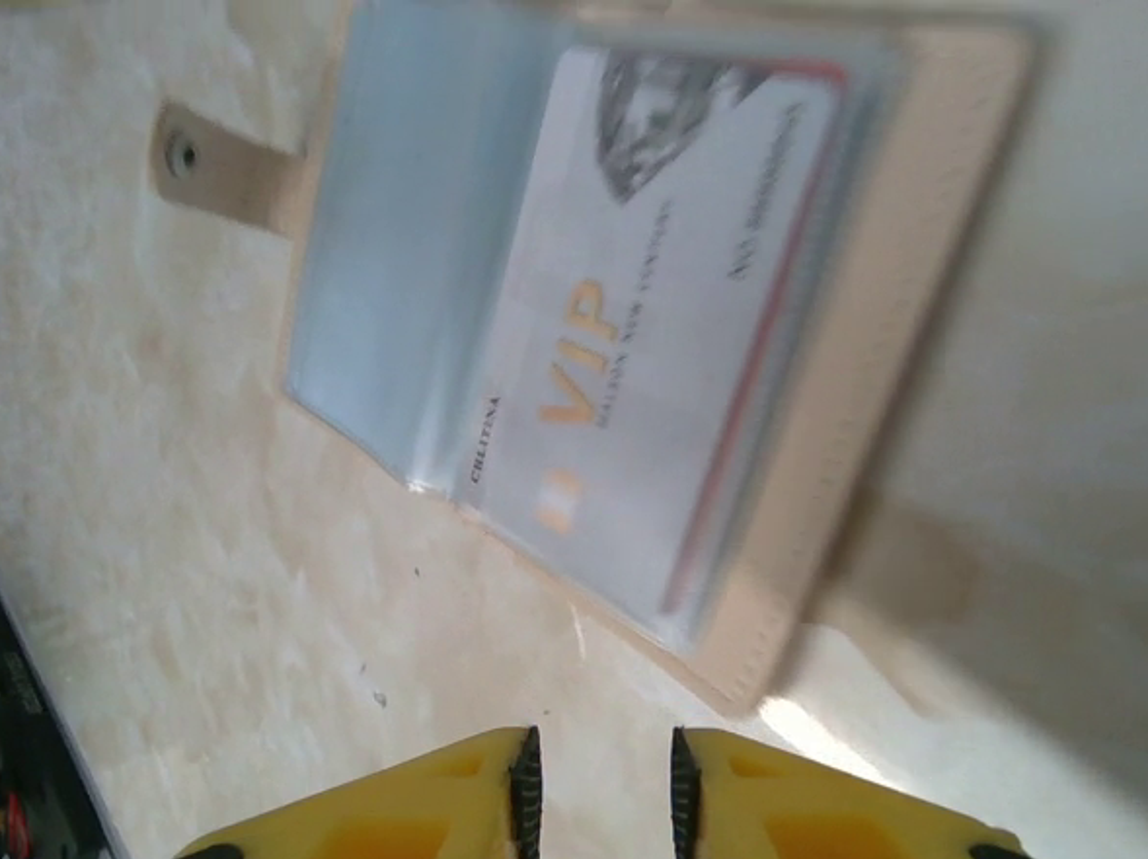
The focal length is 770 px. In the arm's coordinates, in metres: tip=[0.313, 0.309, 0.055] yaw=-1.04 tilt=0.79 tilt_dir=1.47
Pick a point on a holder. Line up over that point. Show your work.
Holder: pixel (895, 295)
Where the gripper would land: (758, 691)
Error right in the image ≈ 0.022 m
Error up in the image ≈ 0.060 m
Image right, in the arm's axes = (cos(yaw), sin(yaw)) = (cos(-1.04), sin(-1.04)) = (0.506, -0.862)
Image up, in the arm's axes = (-sin(yaw), cos(yaw)) = (0.862, 0.506)
Move = error right * image right + error up * image up = 0.022 * (0.506, -0.862) + 0.060 * (0.862, 0.506) = (0.063, 0.011) m
Target = tip + move = (0.313, 0.309) + (0.063, 0.011) = (0.376, 0.320) m
Distance to move = sqrt(0.063^2 + 0.011^2) = 0.064 m
Lined up already (within 0.02 m)? 0.064 >= 0.02, so no
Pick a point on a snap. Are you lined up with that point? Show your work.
Snap: pixel (182, 152)
Where the gripper would land: (758, 691)
Error right in the image ≈ -0.127 m
Error up in the image ≈ 0.108 m
Image right, in the arm's axes = (cos(yaw), sin(yaw)) = (cos(-1.04), sin(-1.04)) = (0.506, -0.862)
Image up, in the arm's axes = (-sin(yaw), cos(yaw)) = (0.862, 0.506)
Move = error right * image right + error up * image up = -0.127 * (0.506, -0.862) + 0.108 * (0.862, 0.506) = (0.029, 0.164) m
Target = tip + move = (0.313, 0.309) + (0.029, 0.164) = (0.342, 0.473) m
Distance to move = sqrt(0.029^2 + 0.164^2) = 0.167 m
Lined up (within 0.02 m)? 0.167 >= 0.02, so no
